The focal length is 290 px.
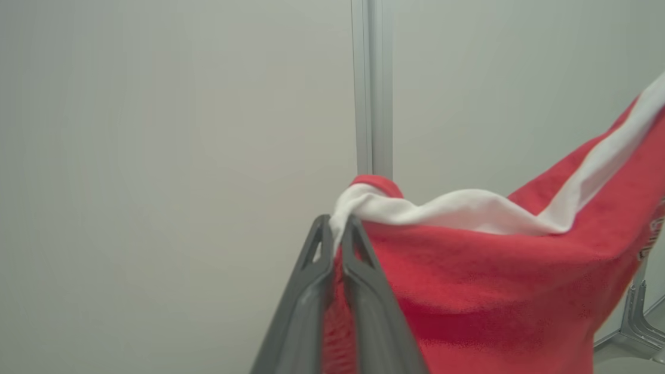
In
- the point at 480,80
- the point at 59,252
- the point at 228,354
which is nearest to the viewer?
the point at 59,252

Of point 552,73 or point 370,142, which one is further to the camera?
point 552,73

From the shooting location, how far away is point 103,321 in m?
0.364

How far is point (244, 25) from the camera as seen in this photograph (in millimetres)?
393

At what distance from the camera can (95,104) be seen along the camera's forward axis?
1.111 feet

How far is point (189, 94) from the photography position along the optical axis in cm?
37.8

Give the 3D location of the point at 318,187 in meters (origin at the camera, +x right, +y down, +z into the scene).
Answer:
(-0.021, 0.001, 0.470)

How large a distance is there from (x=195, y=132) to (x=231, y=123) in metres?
0.047

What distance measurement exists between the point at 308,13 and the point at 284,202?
0.274 m

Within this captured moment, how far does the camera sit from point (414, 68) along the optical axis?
0.500m

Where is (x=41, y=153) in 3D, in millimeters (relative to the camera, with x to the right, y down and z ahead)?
(-322, -38, 323)

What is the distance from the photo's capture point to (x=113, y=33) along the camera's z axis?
1.105 ft

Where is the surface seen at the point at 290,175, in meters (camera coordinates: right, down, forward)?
(-0.063, -0.016, 0.448)

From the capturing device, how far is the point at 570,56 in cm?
59.8

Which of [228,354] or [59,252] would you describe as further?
[228,354]

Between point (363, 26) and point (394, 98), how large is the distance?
12.1cm

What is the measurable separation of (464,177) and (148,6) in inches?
22.61

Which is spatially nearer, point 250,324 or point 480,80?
point 250,324

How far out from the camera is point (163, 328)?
1.292 feet

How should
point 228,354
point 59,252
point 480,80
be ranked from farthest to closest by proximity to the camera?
point 480,80 > point 228,354 > point 59,252

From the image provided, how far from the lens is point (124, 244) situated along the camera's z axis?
36.6 cm

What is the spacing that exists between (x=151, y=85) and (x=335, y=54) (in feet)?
0.824

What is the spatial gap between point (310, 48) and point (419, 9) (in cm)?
19.8
